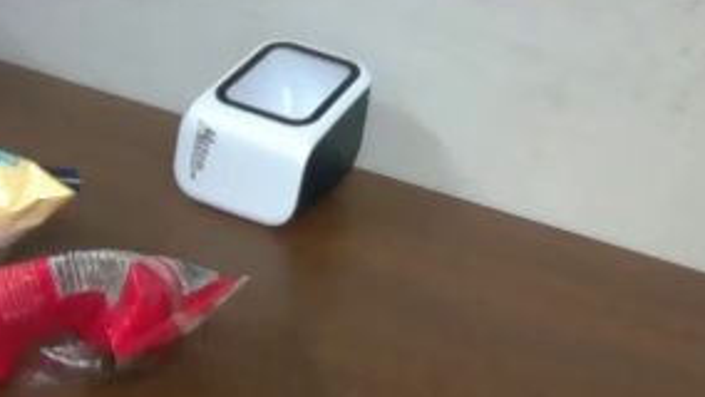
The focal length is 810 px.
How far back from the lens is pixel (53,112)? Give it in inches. ~26.3 in
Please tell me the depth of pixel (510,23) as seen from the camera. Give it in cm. ~58.3 cm
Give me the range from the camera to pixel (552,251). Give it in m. ~0.576 m
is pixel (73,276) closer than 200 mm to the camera no
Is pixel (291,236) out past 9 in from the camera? yes
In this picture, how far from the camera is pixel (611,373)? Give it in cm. ~44.1 cm
